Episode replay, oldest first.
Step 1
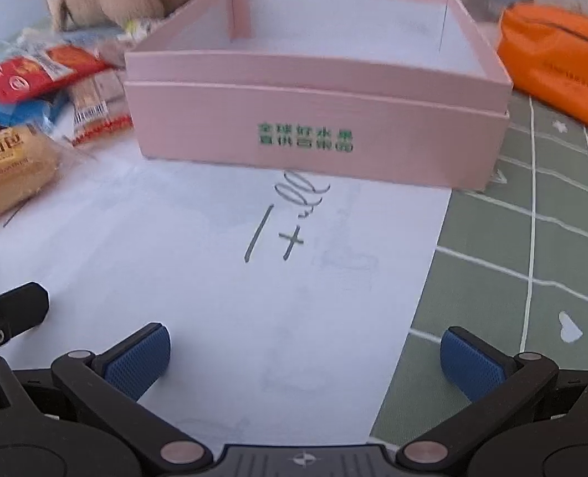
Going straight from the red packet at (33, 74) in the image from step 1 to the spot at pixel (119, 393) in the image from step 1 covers 30.6 centimeters.
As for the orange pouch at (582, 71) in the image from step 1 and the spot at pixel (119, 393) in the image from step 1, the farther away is the orange pouch at (582, 71) in the image from step 1.
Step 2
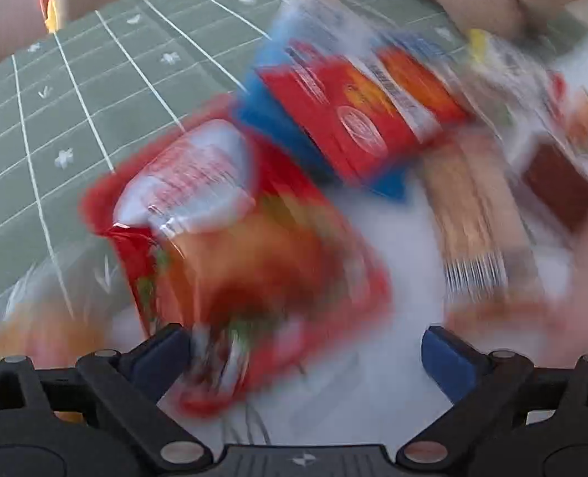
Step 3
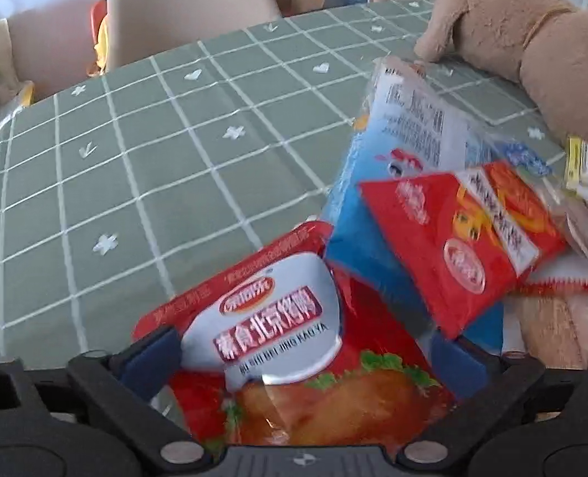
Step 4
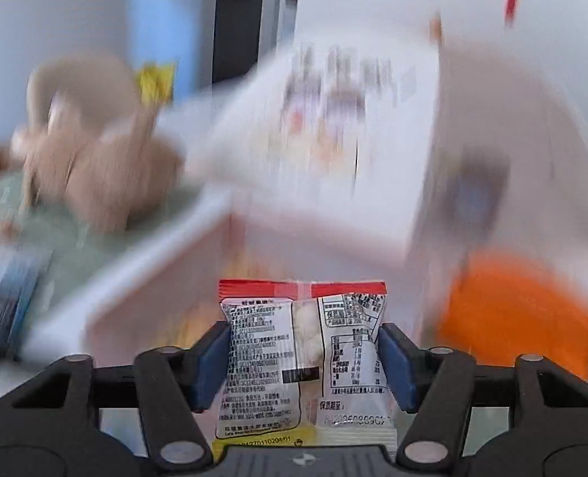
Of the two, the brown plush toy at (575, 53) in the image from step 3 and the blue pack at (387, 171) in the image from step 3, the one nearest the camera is the blue pack.
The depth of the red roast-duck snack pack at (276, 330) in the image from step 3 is 14.3 centimeters.
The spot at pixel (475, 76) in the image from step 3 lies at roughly 31.0 centimeters from the camera.
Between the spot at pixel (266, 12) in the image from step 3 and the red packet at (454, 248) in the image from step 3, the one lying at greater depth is the spot at pixel (266, 12) in the image from step 3.
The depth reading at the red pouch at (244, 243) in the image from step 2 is 15.4 centimeters.
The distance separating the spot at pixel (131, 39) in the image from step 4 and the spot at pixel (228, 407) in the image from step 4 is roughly 287.8 centimeters.
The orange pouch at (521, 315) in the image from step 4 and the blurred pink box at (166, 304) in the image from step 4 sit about 28.7 centimeters from each other.
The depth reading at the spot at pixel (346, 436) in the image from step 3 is 12.2 centimeters.
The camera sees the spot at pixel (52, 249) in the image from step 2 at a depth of 19.1 centimeters.
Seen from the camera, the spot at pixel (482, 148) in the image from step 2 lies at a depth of 19.2 centimeters.
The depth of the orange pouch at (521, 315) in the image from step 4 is 28.7 centimeters.
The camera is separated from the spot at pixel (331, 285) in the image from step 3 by 15.0 centimeters.
